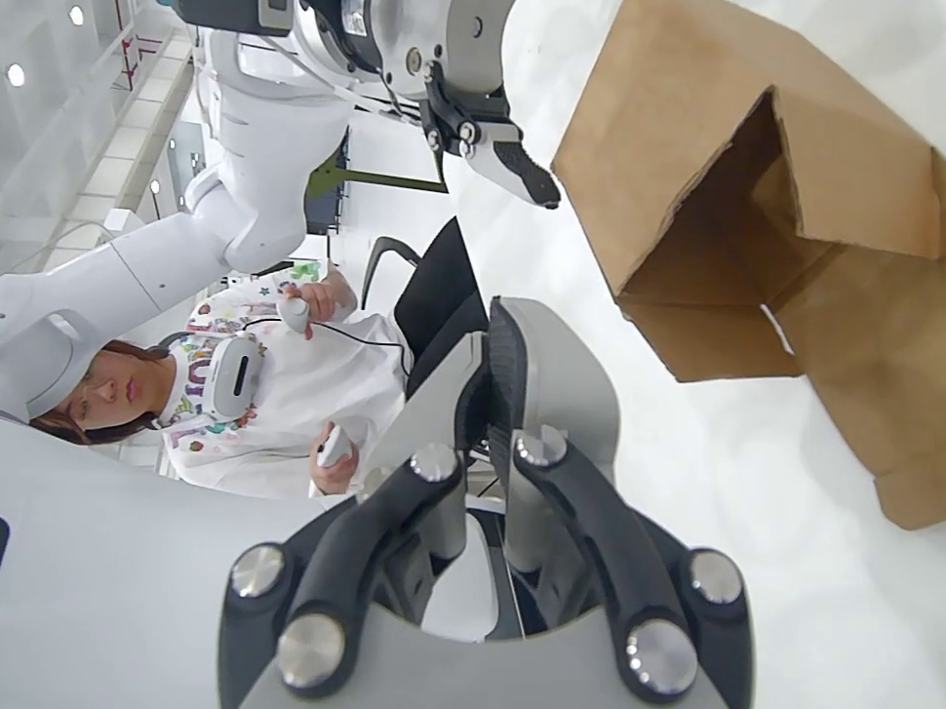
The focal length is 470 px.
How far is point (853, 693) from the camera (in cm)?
16.0
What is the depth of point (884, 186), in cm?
12.8
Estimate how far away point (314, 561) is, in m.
0.064
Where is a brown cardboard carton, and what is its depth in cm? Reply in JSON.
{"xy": [729, 173], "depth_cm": 20.4}
